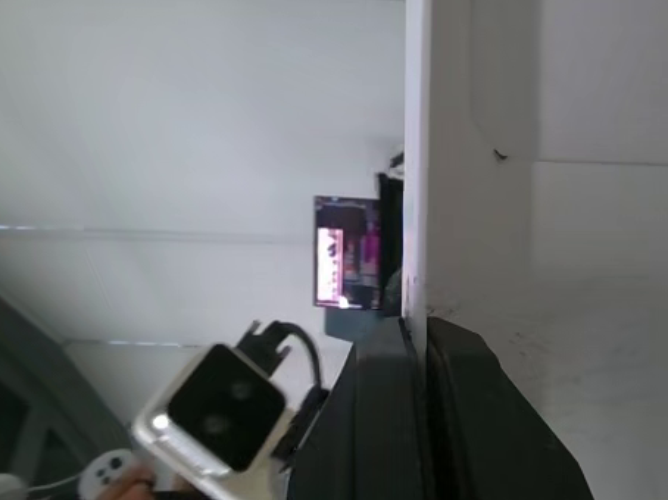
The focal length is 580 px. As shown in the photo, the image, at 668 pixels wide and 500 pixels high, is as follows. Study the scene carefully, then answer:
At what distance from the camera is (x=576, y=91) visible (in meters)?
0.114

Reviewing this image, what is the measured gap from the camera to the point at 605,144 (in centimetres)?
11.2

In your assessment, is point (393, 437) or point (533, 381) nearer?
point (393, 437)

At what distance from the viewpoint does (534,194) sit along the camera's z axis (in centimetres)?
11.0

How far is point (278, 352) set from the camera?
0.910ft

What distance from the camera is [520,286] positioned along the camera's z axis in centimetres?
10.8

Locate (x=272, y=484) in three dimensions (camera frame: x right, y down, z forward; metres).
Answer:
(-0.025, 0.095, 0.231)

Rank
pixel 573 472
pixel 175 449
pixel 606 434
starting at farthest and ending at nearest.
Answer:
pixel 175 449 → pixel 606 434 → pixel 573 472

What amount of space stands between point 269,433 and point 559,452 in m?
0.183

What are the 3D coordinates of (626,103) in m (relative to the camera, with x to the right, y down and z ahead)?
(0.058, -0.029, 0.114)

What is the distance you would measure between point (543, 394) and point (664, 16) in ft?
0.256

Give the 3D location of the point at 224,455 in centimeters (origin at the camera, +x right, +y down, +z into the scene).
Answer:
(-4.3, 8.0, 22.3)

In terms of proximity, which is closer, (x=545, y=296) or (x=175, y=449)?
(x=545, y=296)

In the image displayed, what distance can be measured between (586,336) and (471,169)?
3.9cm

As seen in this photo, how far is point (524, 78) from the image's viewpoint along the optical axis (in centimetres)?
11.4

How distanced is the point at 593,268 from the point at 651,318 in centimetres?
1.5

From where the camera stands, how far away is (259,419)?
0.232m

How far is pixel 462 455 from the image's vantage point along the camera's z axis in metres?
0.064

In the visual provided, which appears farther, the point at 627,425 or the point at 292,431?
the point at 292,431

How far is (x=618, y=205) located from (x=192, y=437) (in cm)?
17.5

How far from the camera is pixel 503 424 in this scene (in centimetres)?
6.7

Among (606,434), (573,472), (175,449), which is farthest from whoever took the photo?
(175,449)

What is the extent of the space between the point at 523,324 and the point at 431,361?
0.035 meters
